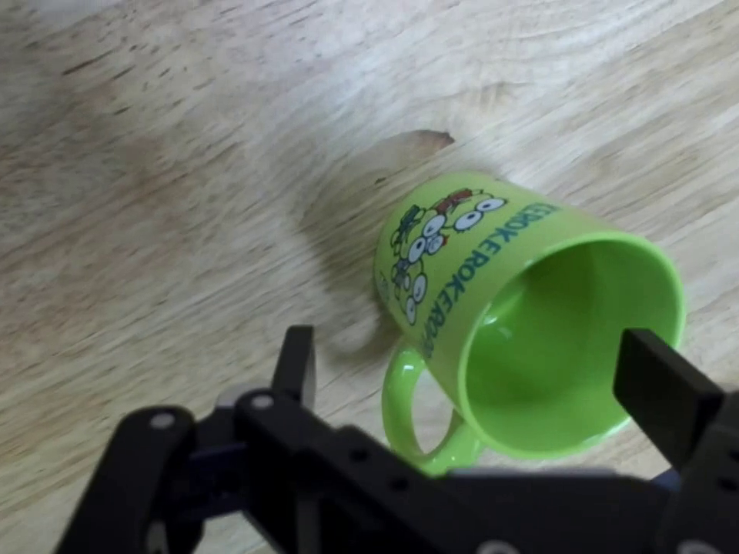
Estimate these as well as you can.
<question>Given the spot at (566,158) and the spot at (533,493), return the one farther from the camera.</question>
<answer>The spot at (566,158)</answer>
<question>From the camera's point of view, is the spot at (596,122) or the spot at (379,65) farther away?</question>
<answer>The spot at (596,122)</answer>
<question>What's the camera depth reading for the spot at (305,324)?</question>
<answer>About 26.1 cm</answer>
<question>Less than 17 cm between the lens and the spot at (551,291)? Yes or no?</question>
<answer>No</answer>
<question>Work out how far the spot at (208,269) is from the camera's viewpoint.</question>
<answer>About 23.9 cm</answer>
